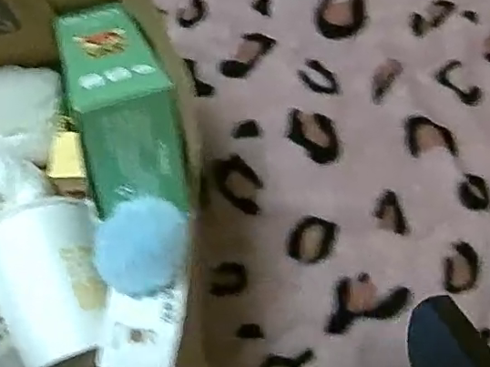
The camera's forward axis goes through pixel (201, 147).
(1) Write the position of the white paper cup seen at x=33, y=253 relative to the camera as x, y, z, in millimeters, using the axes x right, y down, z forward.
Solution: (-73, 51, 253)
